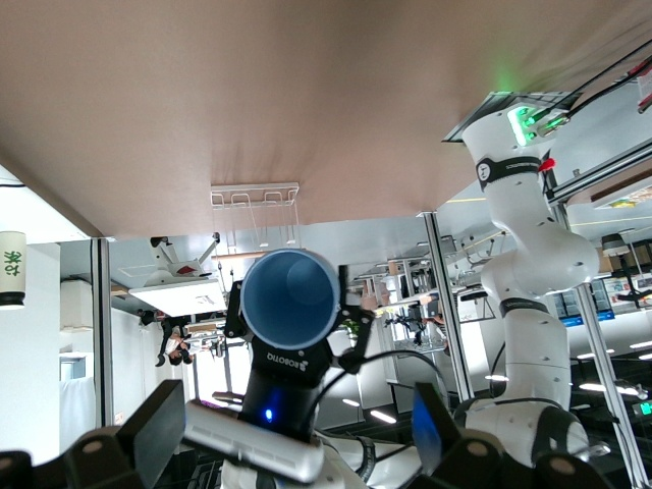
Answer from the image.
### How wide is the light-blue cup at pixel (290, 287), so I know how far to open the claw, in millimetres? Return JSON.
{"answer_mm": 77}

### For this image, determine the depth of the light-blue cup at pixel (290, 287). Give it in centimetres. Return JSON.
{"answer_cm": 34.4}

